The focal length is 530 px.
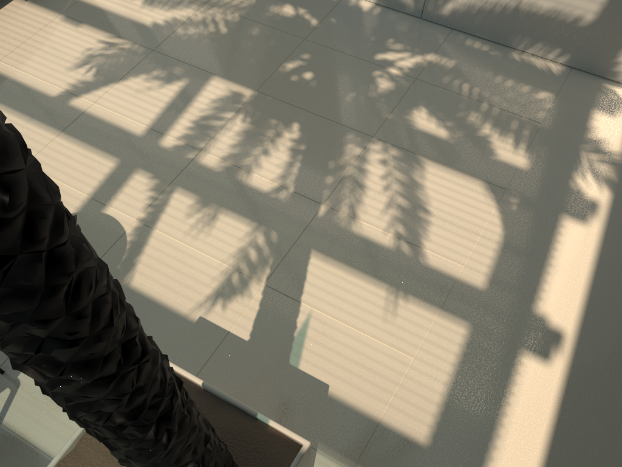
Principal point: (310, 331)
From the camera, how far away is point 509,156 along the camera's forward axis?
4.19 m

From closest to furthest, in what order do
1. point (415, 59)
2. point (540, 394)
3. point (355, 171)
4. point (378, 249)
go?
1. point (540, 394)
2. point (378, 249)
3. point (355, 171)
4. point (415, 59)

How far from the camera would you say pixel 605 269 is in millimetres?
3681

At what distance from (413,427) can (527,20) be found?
12.5 feet

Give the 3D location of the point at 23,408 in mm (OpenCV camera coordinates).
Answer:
(-1771, 472, 3260)

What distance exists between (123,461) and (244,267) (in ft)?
7.59

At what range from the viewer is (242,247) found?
3.81 m

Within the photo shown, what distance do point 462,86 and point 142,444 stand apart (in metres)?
4.36

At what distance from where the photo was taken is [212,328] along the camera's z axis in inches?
138

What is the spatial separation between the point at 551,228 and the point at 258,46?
10.1ft

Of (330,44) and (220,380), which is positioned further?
(330,44)

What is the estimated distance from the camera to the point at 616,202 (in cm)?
396

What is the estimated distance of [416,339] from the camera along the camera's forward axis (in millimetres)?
3450

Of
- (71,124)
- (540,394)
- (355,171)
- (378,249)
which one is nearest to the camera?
(540,394)

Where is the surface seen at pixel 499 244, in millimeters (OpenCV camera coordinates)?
(1352, -630, 3795)

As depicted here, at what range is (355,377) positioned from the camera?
333 cm

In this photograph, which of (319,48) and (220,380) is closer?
(220,380)

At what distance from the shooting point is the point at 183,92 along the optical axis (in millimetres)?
4593

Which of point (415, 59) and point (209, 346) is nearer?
point (209, 346)

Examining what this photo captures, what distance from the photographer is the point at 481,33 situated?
191 inches

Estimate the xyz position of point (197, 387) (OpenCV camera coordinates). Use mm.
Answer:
(-569, 275, 2658)

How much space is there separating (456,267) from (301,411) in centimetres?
150

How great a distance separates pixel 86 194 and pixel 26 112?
3.79 ft
